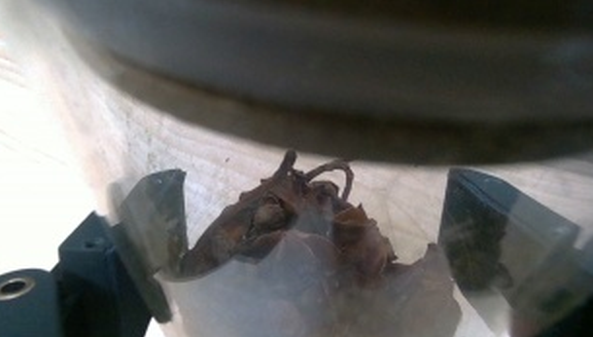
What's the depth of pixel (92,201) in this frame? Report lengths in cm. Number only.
19
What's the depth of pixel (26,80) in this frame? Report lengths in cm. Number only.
24
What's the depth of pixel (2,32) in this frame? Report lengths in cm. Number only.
26
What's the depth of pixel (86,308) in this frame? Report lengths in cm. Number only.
7
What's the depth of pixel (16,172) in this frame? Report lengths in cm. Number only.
20
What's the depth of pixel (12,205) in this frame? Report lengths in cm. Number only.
19
